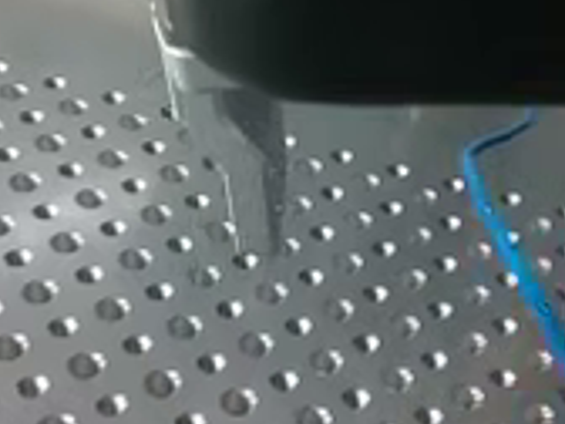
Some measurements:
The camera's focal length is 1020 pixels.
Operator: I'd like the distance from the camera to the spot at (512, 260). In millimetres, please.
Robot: 311 millimetres.
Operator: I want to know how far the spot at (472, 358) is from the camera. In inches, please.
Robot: 11.4 inches.
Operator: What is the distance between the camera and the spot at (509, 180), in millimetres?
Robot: 353 millimetres.
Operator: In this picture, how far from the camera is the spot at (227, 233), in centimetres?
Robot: 31.6 centimetres.
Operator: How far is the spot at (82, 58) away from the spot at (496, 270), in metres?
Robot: 0.162 metres.
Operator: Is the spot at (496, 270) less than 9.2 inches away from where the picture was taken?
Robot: No.
